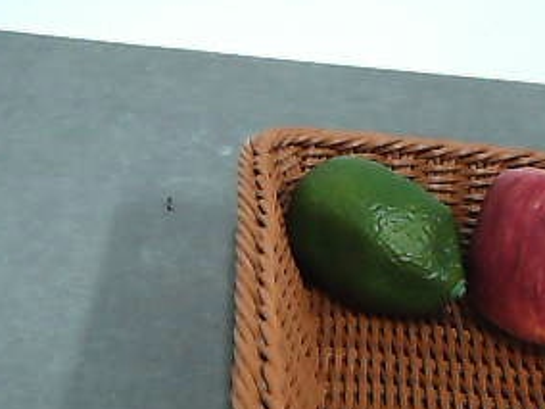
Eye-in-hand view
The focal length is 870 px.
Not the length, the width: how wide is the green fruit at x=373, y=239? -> 8.0 cm
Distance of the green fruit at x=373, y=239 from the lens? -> 35.0 cm
